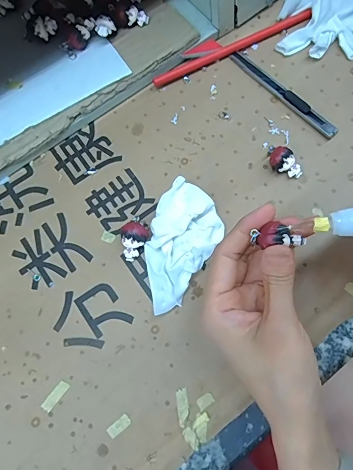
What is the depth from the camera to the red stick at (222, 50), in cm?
34.7
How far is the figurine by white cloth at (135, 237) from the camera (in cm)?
28.5
